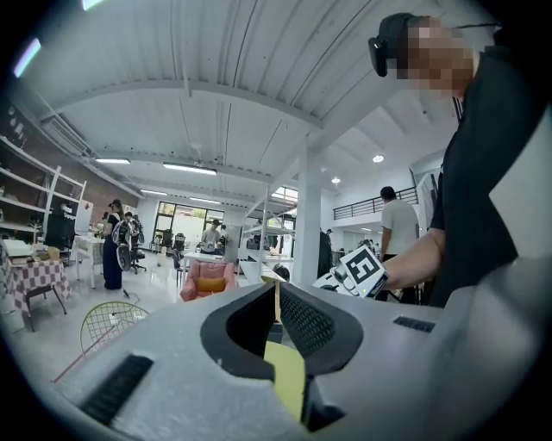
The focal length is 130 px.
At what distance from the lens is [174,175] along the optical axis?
3.381 m

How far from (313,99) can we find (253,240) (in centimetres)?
304.3

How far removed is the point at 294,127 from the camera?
1762 mm

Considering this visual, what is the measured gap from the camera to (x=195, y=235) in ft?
13.667

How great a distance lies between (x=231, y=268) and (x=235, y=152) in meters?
2.208

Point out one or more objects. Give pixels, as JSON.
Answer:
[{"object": "railed mezzanine", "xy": [371, 206]}]

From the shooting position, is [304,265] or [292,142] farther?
[292,142]

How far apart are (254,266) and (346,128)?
10.292ft

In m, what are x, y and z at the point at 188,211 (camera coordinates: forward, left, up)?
(4.184, 3.209, 0.219)

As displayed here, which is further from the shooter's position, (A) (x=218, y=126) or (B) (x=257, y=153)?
(B) (x=257, y=153)

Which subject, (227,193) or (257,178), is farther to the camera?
(227,193)

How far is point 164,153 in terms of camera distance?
2.327 meters

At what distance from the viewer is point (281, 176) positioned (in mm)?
2835

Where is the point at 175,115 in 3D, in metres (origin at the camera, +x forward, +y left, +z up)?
(1.417, 1.601, 1.607)

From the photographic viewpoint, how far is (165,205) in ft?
13.327

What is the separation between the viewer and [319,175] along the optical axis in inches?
71.62

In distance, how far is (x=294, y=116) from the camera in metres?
1.367

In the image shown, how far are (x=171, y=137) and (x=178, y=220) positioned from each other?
10.164 feet
